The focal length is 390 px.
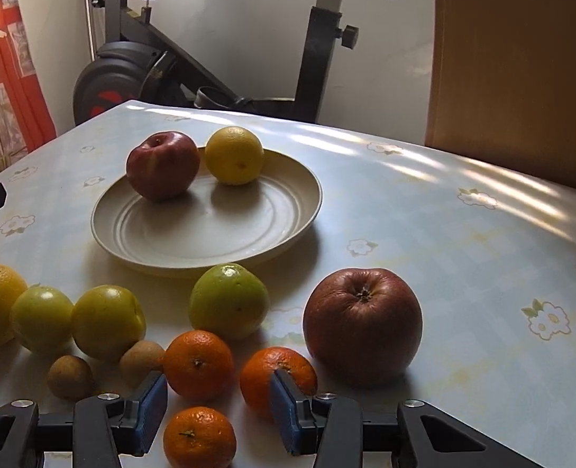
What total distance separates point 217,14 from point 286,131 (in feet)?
2.788

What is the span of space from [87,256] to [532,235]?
413mm

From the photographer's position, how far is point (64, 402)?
0.634 ft

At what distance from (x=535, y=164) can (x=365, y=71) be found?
72.0cm

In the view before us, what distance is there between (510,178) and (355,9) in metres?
0.786

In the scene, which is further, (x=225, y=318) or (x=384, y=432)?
(x=225, y=318)

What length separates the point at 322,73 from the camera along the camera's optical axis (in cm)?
83.7

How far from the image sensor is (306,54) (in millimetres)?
822

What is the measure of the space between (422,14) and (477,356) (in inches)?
39.36

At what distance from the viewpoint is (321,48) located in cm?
80.3

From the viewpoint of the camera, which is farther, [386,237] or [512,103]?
[512,103]

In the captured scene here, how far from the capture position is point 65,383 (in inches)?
7.31

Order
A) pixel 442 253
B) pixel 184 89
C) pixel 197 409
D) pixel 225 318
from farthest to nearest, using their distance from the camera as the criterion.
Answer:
pixel 184 89, pixel 442 253, pixel 225 318, pixel 197 409

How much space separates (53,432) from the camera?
0.223ft

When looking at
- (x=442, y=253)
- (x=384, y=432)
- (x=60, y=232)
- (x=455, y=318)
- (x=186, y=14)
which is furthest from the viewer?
(x=186, y=14)

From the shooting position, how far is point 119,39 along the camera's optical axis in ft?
3.140

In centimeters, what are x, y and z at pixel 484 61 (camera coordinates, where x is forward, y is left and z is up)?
(42.6, -25.8, 22.5)

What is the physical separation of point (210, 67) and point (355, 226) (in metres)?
1.090

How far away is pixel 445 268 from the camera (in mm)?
294

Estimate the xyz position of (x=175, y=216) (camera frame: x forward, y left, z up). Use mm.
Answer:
(344, 99, 17)

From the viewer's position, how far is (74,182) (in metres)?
0.420

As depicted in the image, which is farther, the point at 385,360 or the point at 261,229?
the point at 261,229

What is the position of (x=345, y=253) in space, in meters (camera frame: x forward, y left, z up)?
(0.307, -0.045, -0.015)
